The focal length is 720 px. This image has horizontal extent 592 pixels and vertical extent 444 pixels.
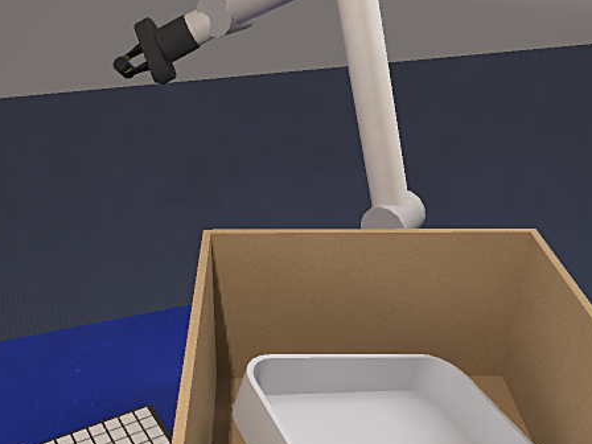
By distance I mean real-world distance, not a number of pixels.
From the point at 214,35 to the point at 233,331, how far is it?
1.902 ft

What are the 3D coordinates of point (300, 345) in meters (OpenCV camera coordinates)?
(0.006, 0.160, 0.931)

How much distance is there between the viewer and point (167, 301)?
2576mm

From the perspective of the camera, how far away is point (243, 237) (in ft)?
2.809

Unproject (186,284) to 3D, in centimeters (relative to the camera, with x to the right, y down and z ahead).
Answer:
(-40.7, 23.5, 268.4)

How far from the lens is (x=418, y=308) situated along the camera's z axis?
91.3 cm

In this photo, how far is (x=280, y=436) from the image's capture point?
64.8cm

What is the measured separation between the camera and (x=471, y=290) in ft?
2.965

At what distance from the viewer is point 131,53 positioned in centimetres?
130.4

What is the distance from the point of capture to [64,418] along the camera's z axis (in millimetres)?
878

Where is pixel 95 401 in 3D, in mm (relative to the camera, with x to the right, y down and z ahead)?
(-255, 228, 907)

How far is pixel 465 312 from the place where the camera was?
0.919 m

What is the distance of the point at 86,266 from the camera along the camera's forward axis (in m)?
2.792
